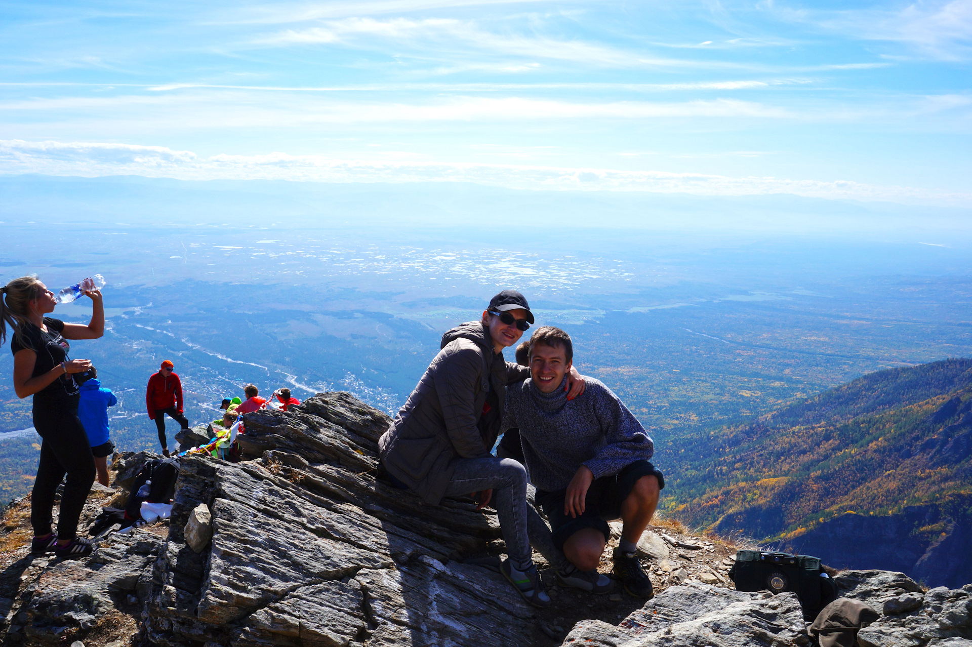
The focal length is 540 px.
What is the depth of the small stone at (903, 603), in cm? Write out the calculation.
Edges: (882, 608), (923, 598)
Real span ≈ 38.3 cm
Span in pixels = √((923 − 882)² + (608 − 598)²) = 42 px
Depth = focal length × real span / span in pixels = 540 × 38.3 / 42 = 492.4 cm
